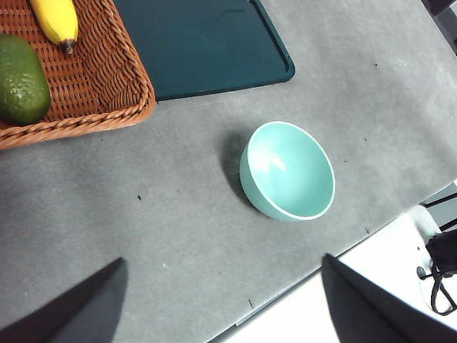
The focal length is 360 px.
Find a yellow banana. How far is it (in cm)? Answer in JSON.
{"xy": [54, 16], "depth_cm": 34.2}
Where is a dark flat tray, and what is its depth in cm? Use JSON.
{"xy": [197, 41], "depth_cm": 48.5}
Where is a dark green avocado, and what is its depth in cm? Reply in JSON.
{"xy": [10, 77], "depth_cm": 28.5}
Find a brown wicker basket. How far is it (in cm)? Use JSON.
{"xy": [102, 93], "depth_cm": 36.9}
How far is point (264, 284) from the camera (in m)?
0.392
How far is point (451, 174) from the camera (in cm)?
66.7
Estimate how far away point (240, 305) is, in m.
0.369
